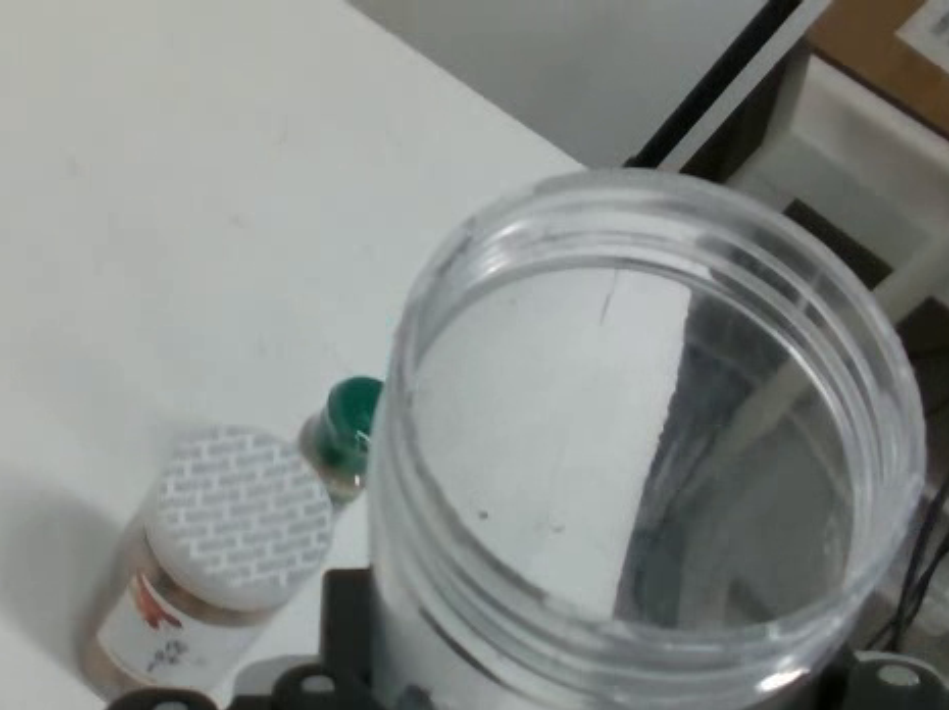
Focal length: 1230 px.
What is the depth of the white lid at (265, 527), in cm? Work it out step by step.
Actual size ≈ 6.1 cm
Opposite edges: (157, 491), (328, 548)
Size in pixels = sqrt((328 - 157)^2 + (548 - 491)^2) = 180 px
Depth = focal length * actual size / size in pixels = 1230 * 6.1 / 180 = 41.7 cm
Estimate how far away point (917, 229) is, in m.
1.14
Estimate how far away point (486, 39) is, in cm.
107.4
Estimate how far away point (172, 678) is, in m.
0.46
